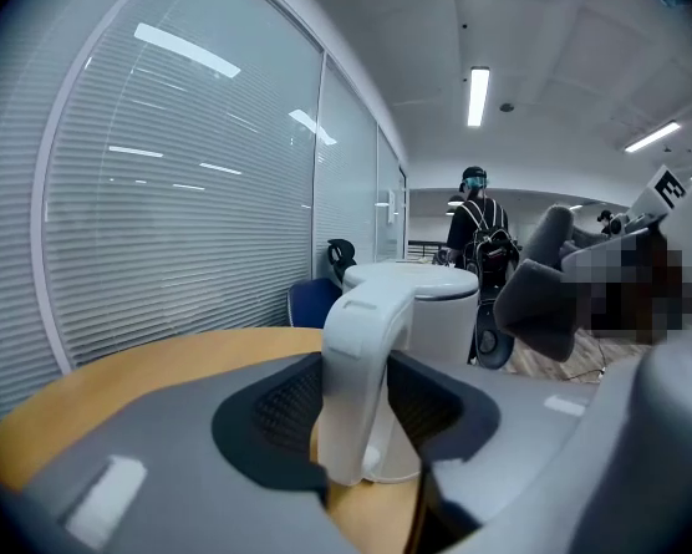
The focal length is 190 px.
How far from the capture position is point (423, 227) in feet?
14.749

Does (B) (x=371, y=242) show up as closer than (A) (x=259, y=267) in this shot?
No

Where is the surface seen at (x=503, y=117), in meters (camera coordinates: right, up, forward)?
(2.872, 2.915, 2.085)

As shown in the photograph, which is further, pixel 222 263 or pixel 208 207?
pixel 222 263

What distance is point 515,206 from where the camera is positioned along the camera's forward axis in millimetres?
3420

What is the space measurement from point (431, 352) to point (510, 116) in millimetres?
4525

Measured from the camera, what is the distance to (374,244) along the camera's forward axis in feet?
6.626

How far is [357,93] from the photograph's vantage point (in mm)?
1297

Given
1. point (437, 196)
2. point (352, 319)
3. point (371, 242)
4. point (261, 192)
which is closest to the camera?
point (352, 319)

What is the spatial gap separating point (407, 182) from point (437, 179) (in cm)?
68.0

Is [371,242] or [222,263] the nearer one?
[222,263]

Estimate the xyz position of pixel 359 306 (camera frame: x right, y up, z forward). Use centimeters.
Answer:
(0.8, -1.8, 11.1)

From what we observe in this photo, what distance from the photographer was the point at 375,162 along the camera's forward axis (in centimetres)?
184.3

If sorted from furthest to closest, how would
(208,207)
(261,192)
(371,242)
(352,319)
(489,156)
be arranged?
(489,156) → (371,242) → (261,192) → (208,207) → (352,319)

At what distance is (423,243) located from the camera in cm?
440.8

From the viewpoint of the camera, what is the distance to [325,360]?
0.360 ft

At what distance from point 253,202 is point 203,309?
44.8 centimetres

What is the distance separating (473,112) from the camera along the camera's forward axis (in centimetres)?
173.5

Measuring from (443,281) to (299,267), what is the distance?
0.929 meters

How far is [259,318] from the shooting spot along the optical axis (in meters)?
0.798

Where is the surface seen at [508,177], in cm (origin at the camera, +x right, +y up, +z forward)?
(351.2, 213.0, 292.3)

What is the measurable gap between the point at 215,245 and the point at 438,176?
4.399 m

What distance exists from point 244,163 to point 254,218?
0.223 meters
